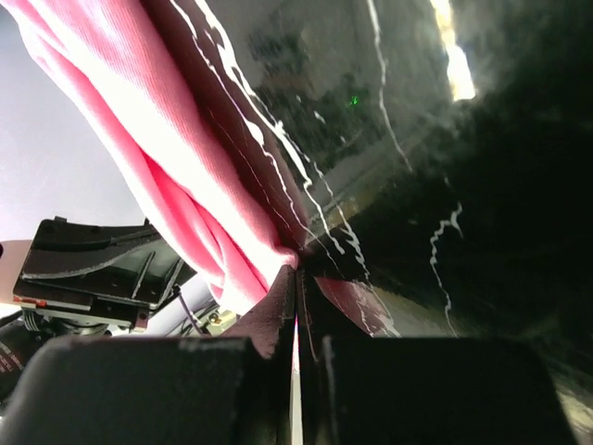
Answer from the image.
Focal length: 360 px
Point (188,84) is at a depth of 11.4 cm.
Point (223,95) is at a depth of 9.6 cm.
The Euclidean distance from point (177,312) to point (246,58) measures 89.5 cm.
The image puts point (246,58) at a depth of 7.3 cm.
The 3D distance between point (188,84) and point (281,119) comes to 5.2 cm.
